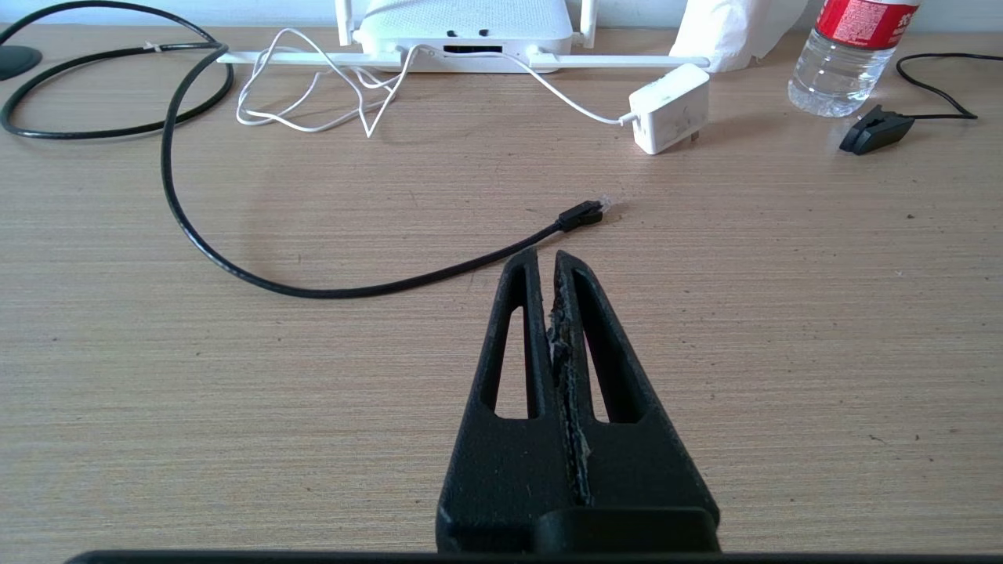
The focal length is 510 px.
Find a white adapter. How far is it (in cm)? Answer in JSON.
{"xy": [669, 108], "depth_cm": 40.6}
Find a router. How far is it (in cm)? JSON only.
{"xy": [466, 34], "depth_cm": 50.0}
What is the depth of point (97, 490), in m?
0.25
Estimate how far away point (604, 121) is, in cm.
44.9
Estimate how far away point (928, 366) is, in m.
0.29
